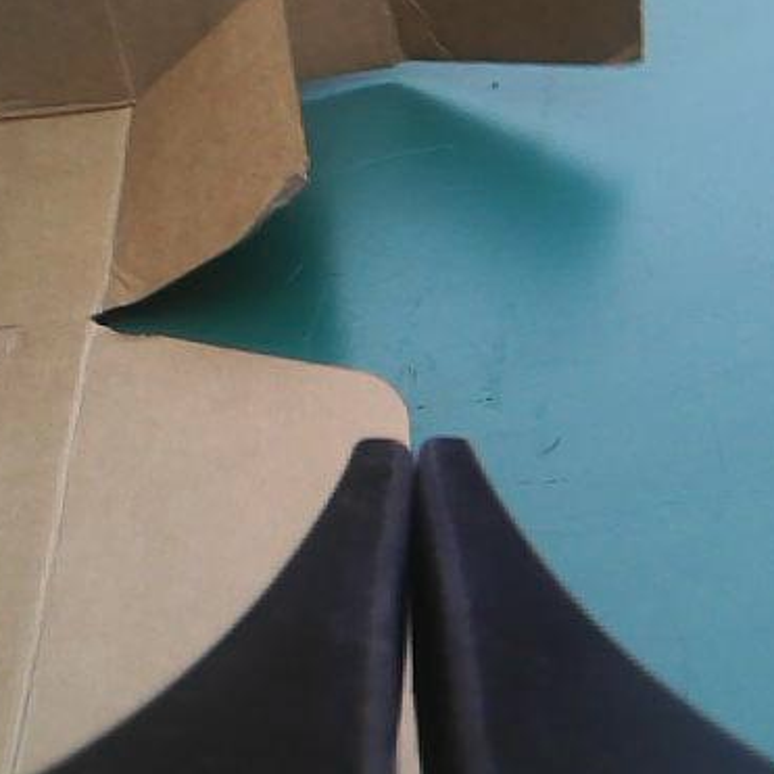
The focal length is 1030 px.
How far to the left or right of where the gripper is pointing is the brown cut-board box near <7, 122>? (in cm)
left by 14.8
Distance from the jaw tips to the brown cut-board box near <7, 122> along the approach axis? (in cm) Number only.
27.1
